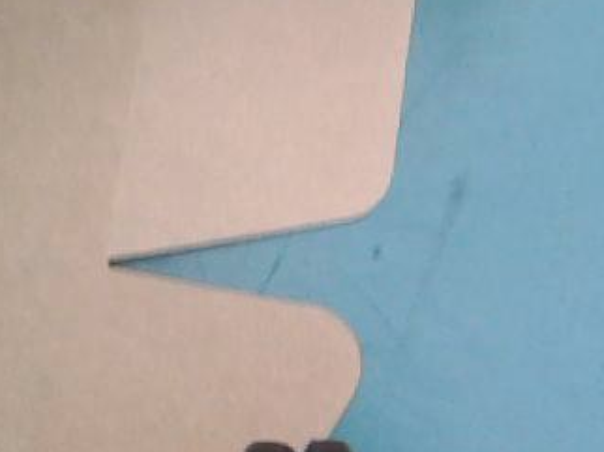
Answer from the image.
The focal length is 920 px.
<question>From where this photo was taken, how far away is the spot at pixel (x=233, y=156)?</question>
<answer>13.0 inches or so.</answer>
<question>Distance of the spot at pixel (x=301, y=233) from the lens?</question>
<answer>Approximately 12.9 inches.</answer>
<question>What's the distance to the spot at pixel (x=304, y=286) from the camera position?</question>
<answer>It's roughly 12.8 inches from the lens.</answer>
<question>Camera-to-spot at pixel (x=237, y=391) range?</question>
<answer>About 12.4 inches.</answer>
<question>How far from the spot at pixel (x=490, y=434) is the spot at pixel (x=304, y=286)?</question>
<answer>Estimated: 3.3 inches.</answer>
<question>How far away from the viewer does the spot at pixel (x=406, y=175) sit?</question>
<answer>13.1 inches or so.</answer>
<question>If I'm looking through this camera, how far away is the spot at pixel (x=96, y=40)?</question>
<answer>Maybe 13.1 inches.</answer>
